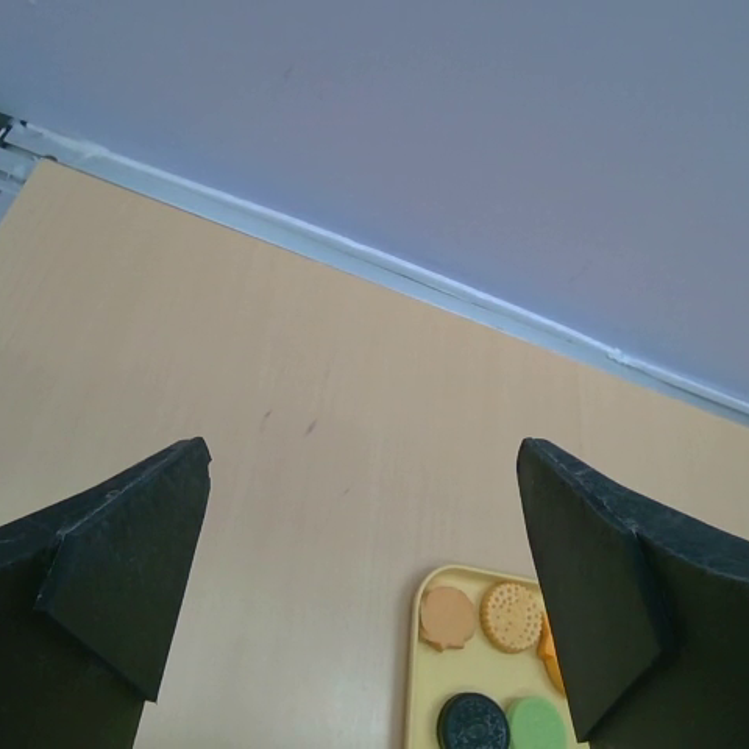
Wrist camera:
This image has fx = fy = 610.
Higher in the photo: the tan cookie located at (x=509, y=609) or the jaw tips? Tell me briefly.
The jaw tips are higher in the photo.
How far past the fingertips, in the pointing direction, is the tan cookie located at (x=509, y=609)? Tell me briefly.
68 mm ahead.
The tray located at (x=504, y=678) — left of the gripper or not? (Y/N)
N
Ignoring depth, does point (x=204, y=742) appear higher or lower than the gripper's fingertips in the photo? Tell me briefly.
Point (x=204, y=742) is lower in the photo.
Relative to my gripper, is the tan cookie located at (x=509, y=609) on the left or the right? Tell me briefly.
Right!
